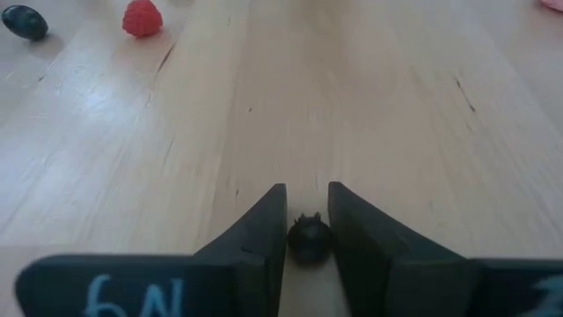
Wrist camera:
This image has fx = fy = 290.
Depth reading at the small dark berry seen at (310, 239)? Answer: around 8.7 centimetres
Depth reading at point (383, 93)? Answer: around 13.1 centimetres
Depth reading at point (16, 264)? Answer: around 9.7 centimetres
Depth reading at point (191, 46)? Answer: around 16.4 centimetres
